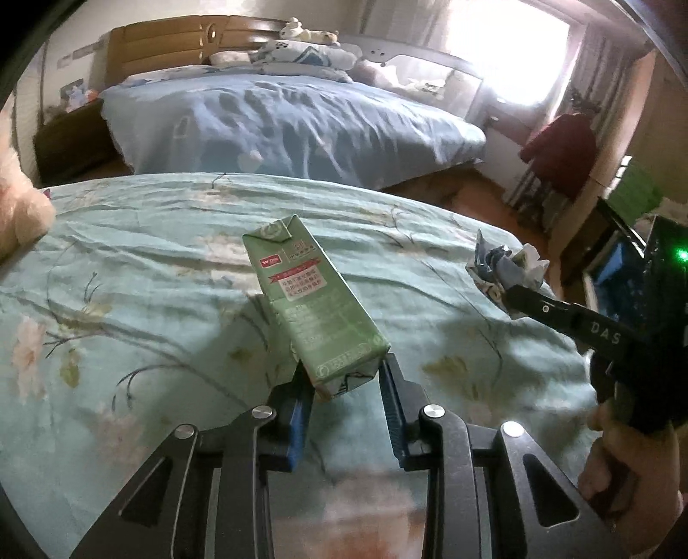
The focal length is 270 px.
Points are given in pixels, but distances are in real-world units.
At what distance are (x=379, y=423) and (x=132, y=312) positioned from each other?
0.15 m

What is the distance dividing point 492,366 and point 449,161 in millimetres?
936

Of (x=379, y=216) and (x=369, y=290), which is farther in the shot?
(x=379, y=216)

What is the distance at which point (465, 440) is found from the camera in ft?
0.20

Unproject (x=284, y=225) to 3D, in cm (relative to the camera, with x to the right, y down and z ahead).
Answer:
(-3.1, -3.4, 12.3)

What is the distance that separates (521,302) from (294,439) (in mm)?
163

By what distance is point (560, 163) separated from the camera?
118.6cm

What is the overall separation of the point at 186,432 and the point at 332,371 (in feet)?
0.17

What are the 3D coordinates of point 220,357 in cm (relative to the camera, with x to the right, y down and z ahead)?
(-6.6, 3.0, 12.5)

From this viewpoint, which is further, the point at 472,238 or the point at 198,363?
the point at 472,238

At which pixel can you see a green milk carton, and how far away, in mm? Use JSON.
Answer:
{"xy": [312, 301], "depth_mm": 101}

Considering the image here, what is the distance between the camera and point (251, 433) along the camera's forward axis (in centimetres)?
6.7

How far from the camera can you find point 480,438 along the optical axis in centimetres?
6.7

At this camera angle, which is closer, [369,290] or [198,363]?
[198,363]

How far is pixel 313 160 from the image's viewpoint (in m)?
0.35

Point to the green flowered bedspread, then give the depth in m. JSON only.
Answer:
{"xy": [129, 267], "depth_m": 0.139}

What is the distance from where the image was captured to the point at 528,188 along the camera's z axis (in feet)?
5.27

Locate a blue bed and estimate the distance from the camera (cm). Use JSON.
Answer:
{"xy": [280, 125], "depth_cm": 31.2}

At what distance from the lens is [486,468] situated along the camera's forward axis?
6.1 centimetres

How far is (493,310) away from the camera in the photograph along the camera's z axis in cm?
19.4
